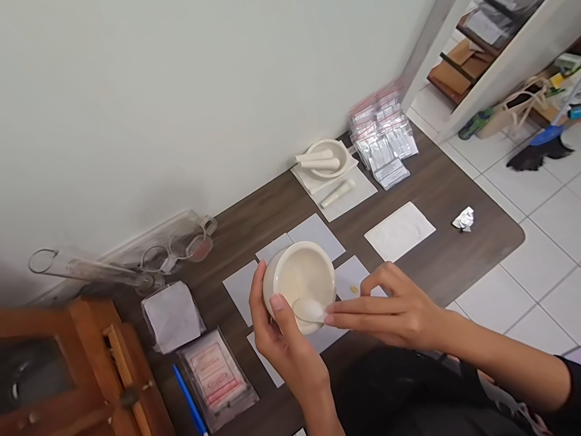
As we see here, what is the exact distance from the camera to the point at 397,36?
0.52m

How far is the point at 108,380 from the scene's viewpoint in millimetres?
425

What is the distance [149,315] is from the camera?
0.54m

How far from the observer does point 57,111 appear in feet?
1.33

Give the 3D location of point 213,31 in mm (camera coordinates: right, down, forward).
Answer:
(-142, -346, 497)

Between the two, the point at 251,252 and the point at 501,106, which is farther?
the point at 501,106

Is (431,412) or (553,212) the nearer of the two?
(431,412)

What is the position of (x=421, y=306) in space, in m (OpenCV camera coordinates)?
(0.130, 0.088, 0.267)

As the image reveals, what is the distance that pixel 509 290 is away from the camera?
1322mm

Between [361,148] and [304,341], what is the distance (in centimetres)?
50.0

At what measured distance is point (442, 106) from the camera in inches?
62.74

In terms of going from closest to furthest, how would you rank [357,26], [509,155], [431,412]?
1. [431,412]
2. [357,26]
3. [509,155]

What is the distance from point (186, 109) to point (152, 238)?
263 millimetres

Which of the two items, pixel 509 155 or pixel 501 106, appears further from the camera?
pixel 509 155

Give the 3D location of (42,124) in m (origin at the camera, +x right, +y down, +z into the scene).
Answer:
(-0.360, -0.135, 0.391)

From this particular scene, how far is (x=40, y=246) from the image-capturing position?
378 mm

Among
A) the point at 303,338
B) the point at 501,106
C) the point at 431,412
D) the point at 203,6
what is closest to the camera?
the point at 303,338

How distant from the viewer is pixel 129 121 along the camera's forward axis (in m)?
0.47

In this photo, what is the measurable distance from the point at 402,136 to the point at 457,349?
512 mm

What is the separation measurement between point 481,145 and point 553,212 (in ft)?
1.62

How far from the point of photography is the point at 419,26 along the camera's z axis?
500mm

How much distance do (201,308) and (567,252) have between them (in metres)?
1.76

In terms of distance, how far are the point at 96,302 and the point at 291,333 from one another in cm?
43.7
